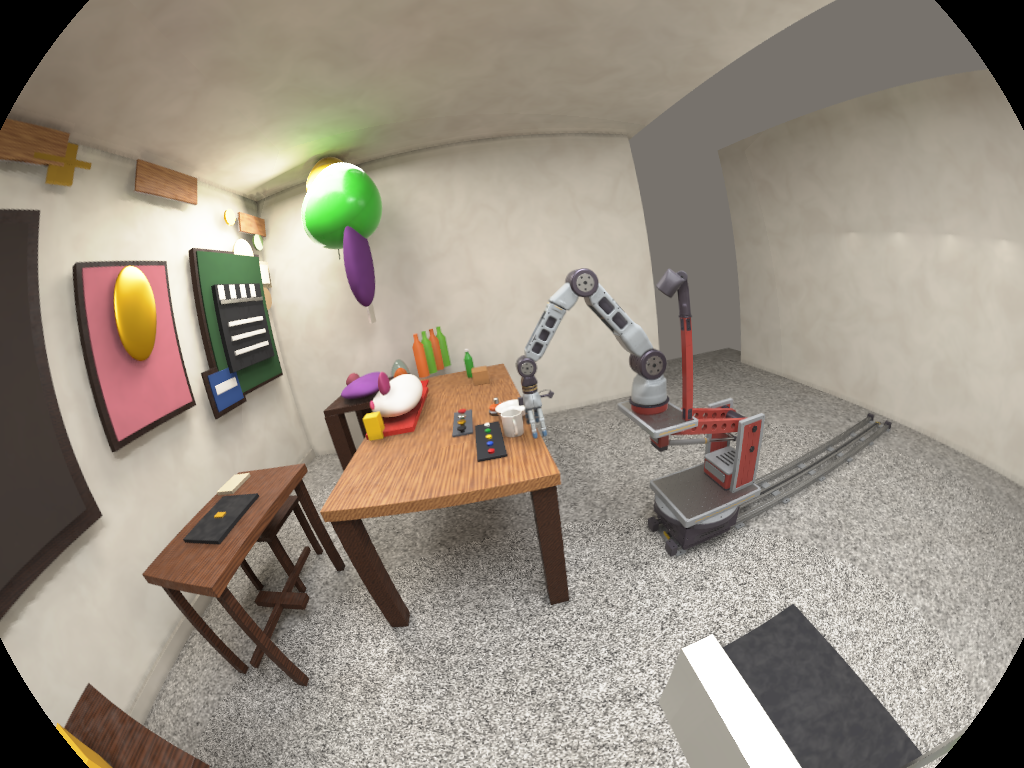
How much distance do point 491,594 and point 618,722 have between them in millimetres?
893

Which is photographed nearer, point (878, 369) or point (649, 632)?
point (649, 632)

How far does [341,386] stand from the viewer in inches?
129.89

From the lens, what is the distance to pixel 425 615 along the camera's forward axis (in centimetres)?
138.3

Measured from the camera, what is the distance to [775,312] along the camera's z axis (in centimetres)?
327.7

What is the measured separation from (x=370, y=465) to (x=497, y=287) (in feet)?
7.56

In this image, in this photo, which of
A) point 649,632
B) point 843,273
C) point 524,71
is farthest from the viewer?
point 843,273

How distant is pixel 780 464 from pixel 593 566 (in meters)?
1.59

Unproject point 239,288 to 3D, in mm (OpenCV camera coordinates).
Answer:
(-2335, -818, 2226)

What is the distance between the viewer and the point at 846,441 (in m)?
1.83

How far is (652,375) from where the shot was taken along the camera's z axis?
4.218ft

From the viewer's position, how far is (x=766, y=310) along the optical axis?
342.8cm

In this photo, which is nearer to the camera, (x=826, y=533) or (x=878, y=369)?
(x=826, y=533)

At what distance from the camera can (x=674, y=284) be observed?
3.414 feet

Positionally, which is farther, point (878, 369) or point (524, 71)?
point (878, 369)

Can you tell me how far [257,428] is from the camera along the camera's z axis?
2.49m

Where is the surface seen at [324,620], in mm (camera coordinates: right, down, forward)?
(-986, 1243, 1322)

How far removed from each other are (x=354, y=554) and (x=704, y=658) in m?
1.26

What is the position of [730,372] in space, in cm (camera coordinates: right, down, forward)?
(283.5, -14.9, 385.2)

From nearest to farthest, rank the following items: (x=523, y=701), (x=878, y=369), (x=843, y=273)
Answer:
(x=523, y=701) → (x=878, y=369) → (x=843, y=273)

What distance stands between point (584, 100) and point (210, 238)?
3.39 meters

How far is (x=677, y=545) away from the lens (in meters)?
1.51

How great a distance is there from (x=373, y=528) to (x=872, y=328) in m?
4.61
